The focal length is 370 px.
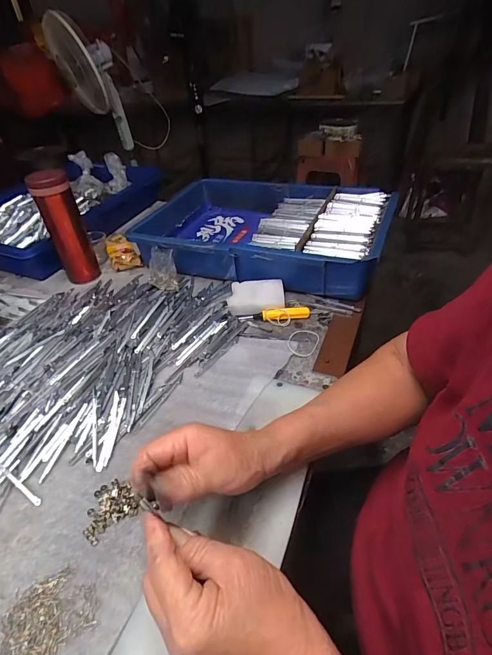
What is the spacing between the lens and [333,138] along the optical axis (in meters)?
1.43

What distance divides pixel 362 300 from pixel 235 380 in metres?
0.23

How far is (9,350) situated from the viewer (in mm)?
481

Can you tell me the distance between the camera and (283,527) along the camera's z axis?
314 mm

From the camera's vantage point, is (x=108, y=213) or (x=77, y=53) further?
(x=77, y=53)

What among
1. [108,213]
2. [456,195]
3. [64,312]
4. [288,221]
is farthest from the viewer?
[456,195]

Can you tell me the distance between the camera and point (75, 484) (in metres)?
0.37

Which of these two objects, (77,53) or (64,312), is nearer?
(64,312)

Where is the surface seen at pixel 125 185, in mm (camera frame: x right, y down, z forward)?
(-262, -308, 792)

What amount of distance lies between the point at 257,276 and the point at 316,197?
0.786 ft

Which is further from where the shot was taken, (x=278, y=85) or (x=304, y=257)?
(x=278, y=85)

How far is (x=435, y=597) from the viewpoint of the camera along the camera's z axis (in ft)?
0.76

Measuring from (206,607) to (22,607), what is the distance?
194mm

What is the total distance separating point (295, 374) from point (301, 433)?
0.477ft

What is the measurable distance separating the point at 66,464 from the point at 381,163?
184.5 cm

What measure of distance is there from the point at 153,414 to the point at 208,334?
0.13m

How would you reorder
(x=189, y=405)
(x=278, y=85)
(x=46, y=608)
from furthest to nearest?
(x=278, y=85) → (x=189, y=405) → (x=46, y=608)

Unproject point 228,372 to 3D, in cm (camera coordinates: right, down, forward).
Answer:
(-2.2, 5.7, 45.9)

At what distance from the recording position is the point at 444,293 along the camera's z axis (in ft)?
4.65

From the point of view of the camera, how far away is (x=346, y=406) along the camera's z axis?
333 millimetres

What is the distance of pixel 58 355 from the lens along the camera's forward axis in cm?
45.6

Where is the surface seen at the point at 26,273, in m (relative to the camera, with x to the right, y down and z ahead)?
(-0.401, -0.099, 0.667)

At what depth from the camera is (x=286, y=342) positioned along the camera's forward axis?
0.49 m
